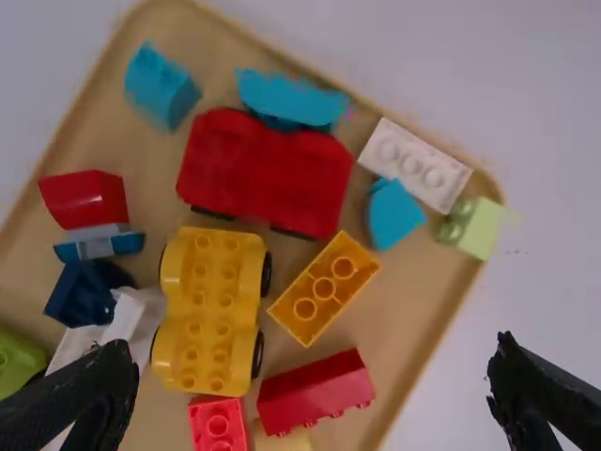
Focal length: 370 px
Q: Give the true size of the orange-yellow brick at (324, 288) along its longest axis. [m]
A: Approx. 0.066 metres.
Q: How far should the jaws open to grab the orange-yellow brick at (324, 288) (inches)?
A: Approx. 1.2 inches.
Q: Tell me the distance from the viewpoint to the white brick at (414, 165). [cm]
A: Approx. 22.7 centimetres.
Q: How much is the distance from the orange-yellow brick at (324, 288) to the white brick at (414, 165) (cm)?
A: Approx. 9.4 centimetres.
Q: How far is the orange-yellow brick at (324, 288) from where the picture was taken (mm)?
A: Approx. 215 millimetres.
